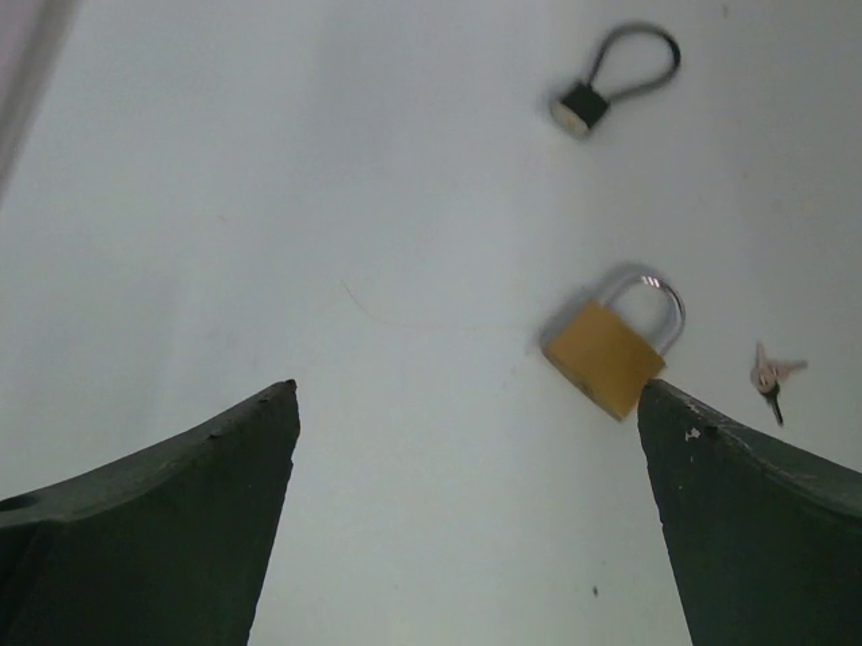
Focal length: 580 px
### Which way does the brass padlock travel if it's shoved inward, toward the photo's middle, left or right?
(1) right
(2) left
(2) left

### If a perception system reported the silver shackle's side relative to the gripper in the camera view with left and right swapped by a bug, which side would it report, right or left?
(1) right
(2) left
(2) left

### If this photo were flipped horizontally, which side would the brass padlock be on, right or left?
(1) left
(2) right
(1) left

